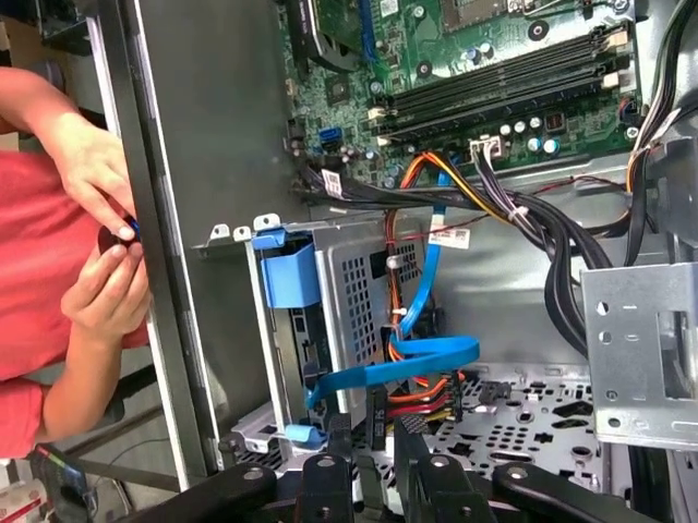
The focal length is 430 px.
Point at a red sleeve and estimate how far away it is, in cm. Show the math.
Pixel: (20, 394)
Opposite edges: (21, 379), (21, 457)
Size in the image = 457 - 379 = 78 px
True size ≈ 11.4 cm
Depth = focal length * true size / size in the image = 430 * 11.4 / 78 = 62.8 cm
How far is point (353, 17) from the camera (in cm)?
30.1
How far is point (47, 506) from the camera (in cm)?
99.6
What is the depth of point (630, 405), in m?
0.143
